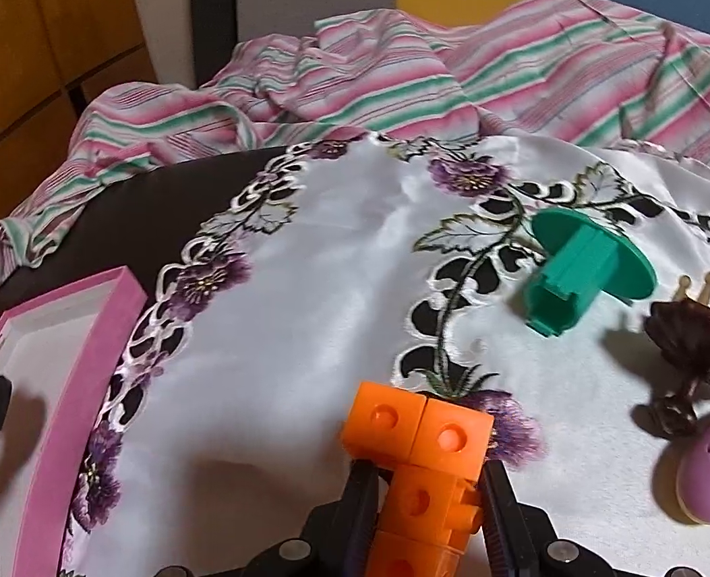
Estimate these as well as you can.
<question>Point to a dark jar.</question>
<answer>I can't find the dark jar in this picture.</answer>
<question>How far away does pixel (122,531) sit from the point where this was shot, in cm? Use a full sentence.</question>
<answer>The z-distance from the camera to pixel (122,531) is 14.4cm.</answer>
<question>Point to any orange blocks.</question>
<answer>(419,485)</answer>
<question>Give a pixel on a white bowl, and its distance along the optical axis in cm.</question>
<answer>This photo doesn't show any white bowl.</answer>
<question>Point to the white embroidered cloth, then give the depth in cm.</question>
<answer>(307,309), 21.8cm</answer>
